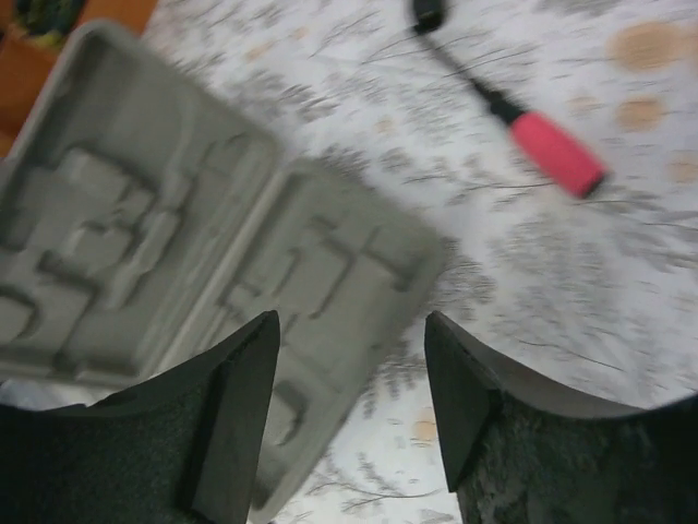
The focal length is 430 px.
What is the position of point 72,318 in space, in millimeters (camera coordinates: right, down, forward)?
(-174, 32, 263)

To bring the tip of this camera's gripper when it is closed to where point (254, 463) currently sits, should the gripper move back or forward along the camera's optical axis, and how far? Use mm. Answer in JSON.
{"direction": "back", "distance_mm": 39}

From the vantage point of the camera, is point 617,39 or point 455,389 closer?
point 455,389

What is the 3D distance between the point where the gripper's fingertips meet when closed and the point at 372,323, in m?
0.119

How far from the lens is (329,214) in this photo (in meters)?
0.280

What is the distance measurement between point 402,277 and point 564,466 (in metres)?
0.211

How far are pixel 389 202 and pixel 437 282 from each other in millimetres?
60

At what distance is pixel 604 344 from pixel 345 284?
148 mm

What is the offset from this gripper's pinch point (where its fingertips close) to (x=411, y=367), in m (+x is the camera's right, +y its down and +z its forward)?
(0.036, 0.041, 0.105)

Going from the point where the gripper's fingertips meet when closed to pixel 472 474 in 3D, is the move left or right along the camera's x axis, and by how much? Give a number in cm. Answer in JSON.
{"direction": "right", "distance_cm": 2.5}

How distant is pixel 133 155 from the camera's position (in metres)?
0.246

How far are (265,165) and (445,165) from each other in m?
0.111

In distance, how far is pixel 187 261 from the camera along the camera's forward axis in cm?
26.8

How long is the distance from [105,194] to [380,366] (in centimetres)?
18.8

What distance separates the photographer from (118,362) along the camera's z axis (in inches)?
11.61

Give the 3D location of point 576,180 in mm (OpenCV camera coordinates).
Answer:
(113, -44, 215)

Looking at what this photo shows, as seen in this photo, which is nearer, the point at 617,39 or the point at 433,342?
the point at 433,342

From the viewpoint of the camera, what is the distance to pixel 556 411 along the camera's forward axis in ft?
0.206

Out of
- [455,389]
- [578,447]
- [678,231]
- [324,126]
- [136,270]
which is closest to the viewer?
[578,447]

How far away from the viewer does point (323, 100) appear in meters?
0.302

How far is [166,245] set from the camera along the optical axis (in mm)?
274

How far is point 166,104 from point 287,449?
0.737 feet

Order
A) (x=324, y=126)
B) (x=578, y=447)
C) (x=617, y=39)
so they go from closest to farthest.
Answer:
(x=578, y=447) → (x=617, y=39) → (x=324, y=126)

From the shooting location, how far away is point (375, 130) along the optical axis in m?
0.284

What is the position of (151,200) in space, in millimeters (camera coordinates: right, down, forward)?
(-125, -41, 264)

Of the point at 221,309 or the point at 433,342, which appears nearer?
the point at 433,342

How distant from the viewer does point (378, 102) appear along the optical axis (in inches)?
11.24
